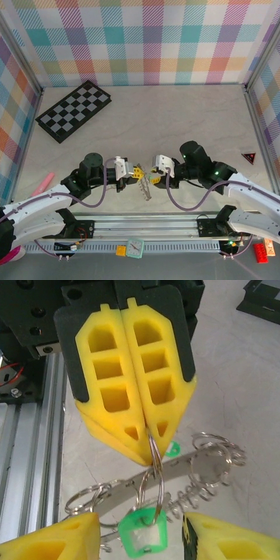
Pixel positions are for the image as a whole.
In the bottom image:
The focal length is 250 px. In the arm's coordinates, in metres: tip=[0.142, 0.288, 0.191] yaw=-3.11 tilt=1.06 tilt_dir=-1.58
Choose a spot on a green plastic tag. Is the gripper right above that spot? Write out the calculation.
Green plastic tag: pixel (141, 533)
Spot straight below the gripper: (138, 534)
Error right in the picture ~ 0.001 m
Error up in the picture ~ 0.001 m
Picture right, in the arm's axes = (cos(yaw), sin(yaw)) = (cos(-3.11), sin(-3.11)) = (-1.000, -0.032)
Picture up, in the arm's axes = (-sin(yaw), cos(yaw)) = (0.032, -1.000)
Move = error right * picture right + error up * picture up = 0.001 * (-1.000, -0.032) + 0.001 * (0.032, -1.000) = (-0.001, -0.001) m
New position = tip + move = (0.142, 0.288) + (-0.001, -0.001) = (0.141, 0.287) m
Length of the move = sqrt((-0.001)**2 + (-0.001)**2) = 0.001 m
Lined up (within 0.02 m)? 0.001 < 0.02, so yes
